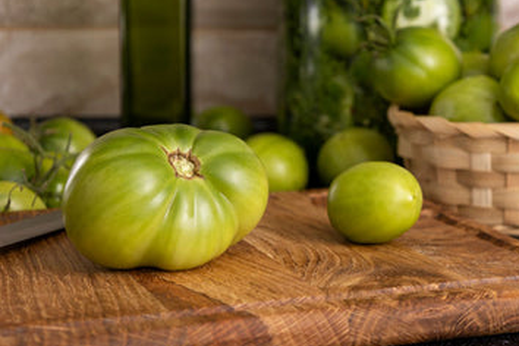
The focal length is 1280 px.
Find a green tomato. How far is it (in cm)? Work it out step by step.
Pixel: (163, 197)
Endpoints: (63, 210), (266, 182)
Apparent size = √((266 - 63)² + (210 - 182)²) = 205 px
Physical size ≈ 10.5 cm
Distance = focal length · physical size / apparent size = 1280 · 10.5 / 205 = 65.6 cm
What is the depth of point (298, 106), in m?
0.983
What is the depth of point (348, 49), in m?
0.936
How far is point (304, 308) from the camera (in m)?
0.617
